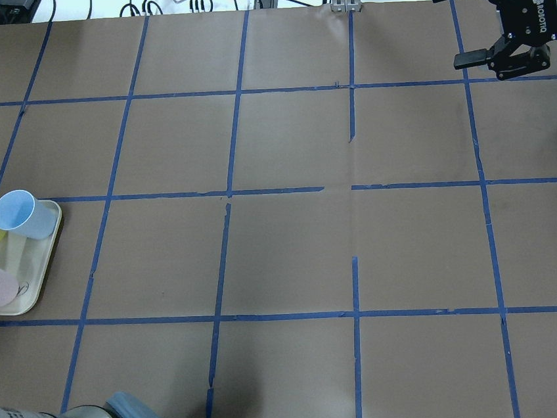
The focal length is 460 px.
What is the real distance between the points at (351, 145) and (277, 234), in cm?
23.2
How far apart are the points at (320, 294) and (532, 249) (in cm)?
38.3
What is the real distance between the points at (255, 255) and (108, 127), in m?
0.448
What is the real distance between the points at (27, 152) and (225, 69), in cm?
44.4
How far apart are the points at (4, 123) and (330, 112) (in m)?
0.707
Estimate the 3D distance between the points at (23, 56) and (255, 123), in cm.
60.9
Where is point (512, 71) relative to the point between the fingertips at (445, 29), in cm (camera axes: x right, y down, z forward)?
7.9, 4.5, 0.9
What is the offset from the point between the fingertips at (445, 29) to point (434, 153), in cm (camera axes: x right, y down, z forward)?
6.3, 10.6, 38.0
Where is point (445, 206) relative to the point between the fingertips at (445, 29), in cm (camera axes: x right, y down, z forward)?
7.4, 20.9, 33.9
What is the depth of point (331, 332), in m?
0.774
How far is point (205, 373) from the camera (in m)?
0.758
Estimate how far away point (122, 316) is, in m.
0.804
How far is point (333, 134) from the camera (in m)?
0.939
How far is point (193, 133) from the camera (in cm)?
95.5
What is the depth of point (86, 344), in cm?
79.0
